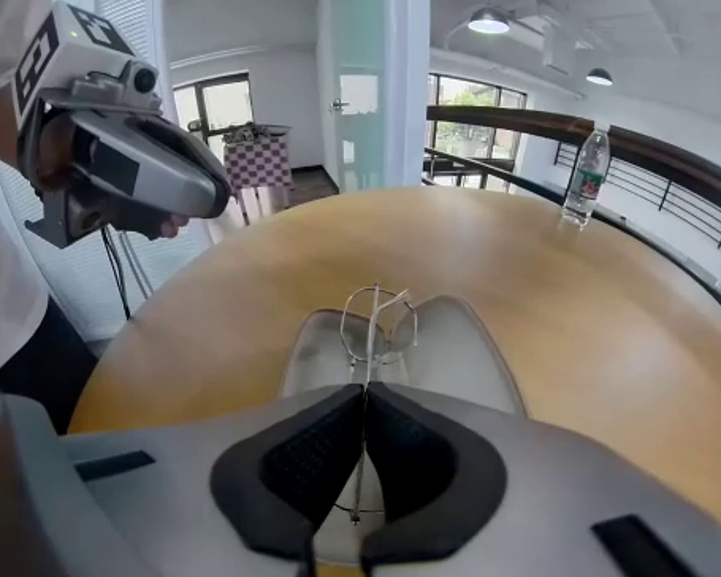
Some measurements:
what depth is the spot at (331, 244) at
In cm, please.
~37.0 cm
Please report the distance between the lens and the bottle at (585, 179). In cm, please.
~34.7 cm
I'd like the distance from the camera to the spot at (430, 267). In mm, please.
~312 mm
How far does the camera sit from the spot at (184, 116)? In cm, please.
~258.7 cm
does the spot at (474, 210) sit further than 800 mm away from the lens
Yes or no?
No
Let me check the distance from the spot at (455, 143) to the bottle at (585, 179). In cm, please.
~486.5 cm
